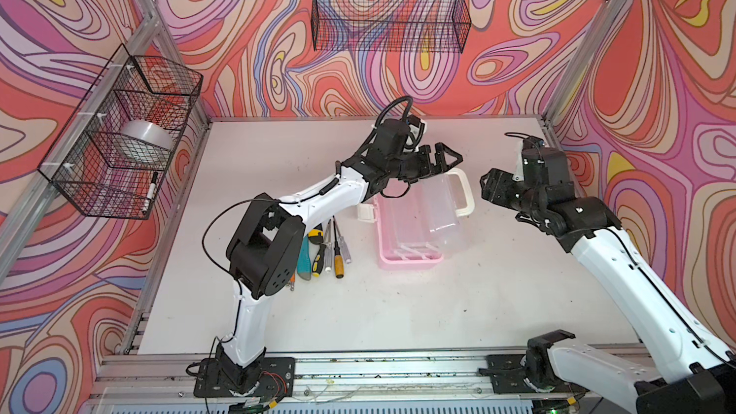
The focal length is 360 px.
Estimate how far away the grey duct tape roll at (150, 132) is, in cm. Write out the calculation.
True size ≈ 11.0 cm
Edges: (124, 124), (175, 139)
Apparent size = √((175 - 124)² + (139 - 124)²) = 53 px
Depth = focal length · true size / apparent size = 360 · 11.0 / 53 = 74.7 cm
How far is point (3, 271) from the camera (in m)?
0.533
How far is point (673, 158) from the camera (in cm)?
77.7
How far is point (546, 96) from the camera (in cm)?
123.3
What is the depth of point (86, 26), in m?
0.748
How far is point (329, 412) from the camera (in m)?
0.710
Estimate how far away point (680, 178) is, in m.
0.755
